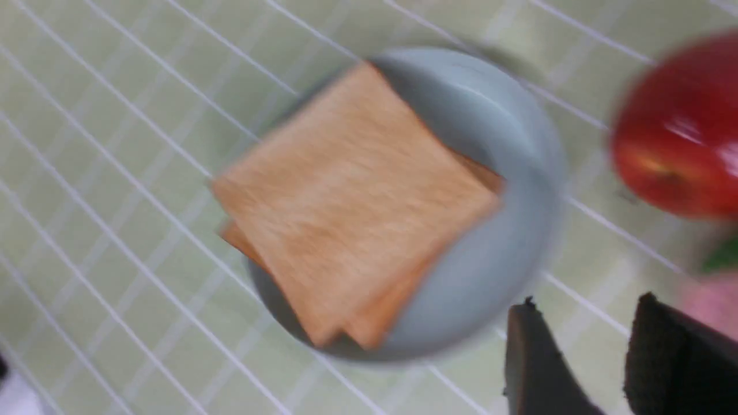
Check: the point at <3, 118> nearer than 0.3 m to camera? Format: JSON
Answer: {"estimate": false}
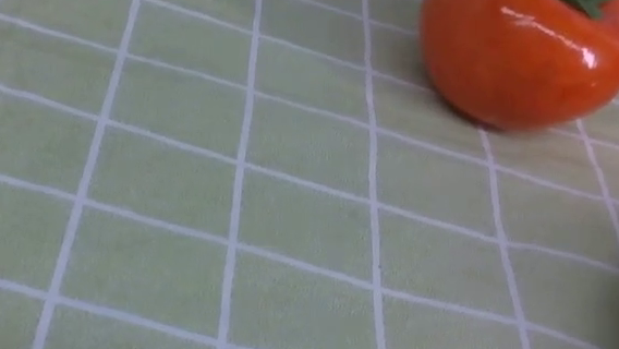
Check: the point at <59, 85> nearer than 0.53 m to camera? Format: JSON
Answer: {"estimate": true}
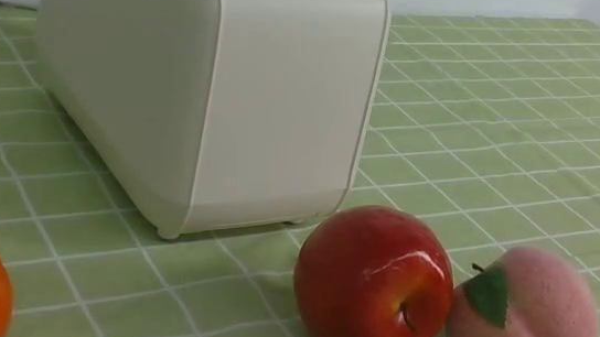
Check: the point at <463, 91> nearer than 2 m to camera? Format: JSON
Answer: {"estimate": true}
